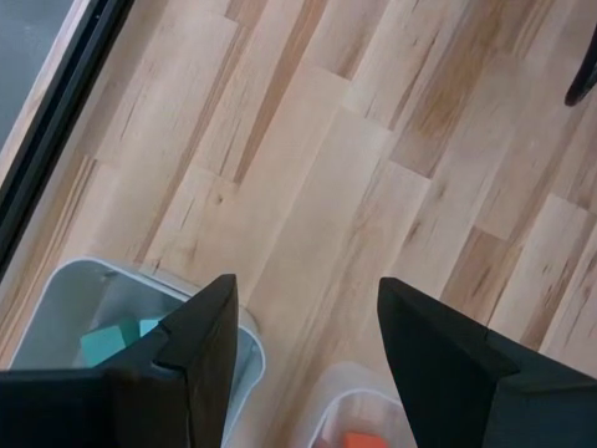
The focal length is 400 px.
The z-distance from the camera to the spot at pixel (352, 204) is 0.32 m.
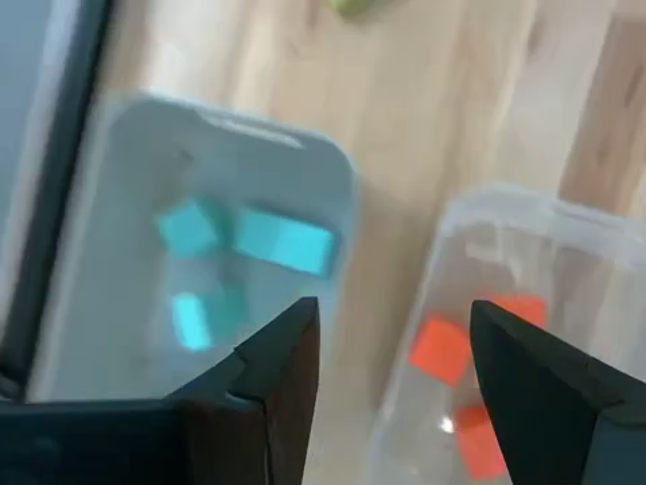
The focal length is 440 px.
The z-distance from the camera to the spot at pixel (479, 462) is 0.24 m.
